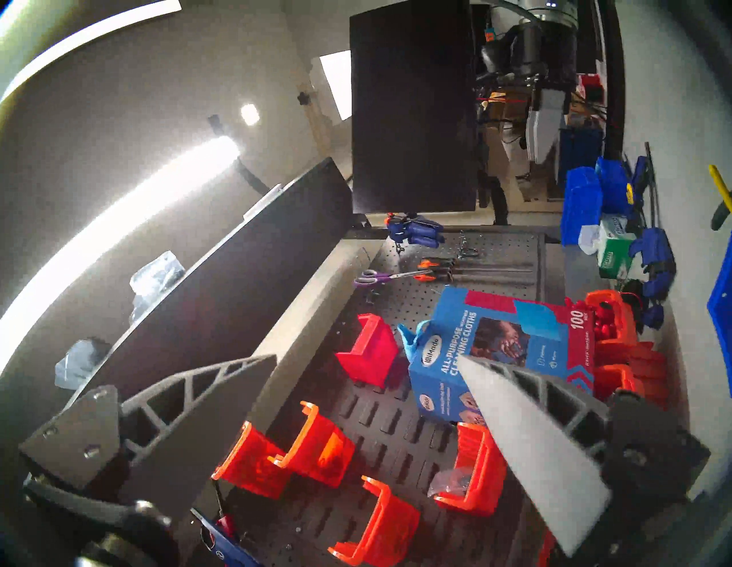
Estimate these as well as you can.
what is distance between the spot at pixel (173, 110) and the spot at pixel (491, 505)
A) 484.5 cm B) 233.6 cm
B
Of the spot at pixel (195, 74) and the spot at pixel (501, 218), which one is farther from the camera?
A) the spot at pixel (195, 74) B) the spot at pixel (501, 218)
A
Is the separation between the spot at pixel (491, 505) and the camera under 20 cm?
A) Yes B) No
B
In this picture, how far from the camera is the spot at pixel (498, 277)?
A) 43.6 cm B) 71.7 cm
B
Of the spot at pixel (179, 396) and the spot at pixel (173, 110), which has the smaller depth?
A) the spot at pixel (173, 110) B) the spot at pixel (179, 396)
B
